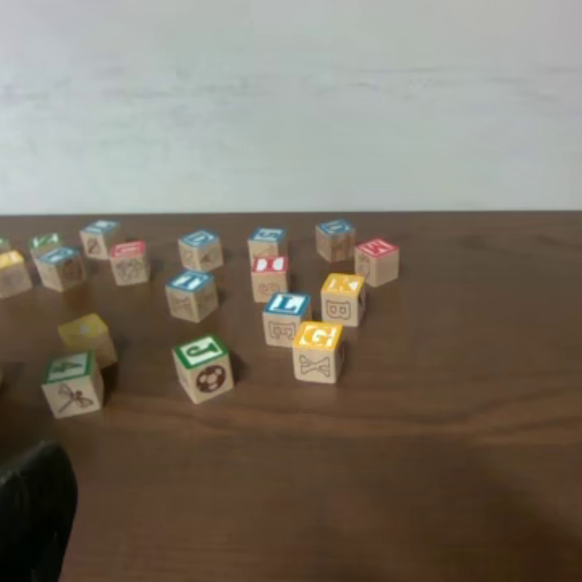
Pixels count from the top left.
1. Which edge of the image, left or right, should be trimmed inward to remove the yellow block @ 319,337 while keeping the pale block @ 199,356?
Right
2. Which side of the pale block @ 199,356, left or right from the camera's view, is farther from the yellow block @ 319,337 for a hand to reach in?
Left
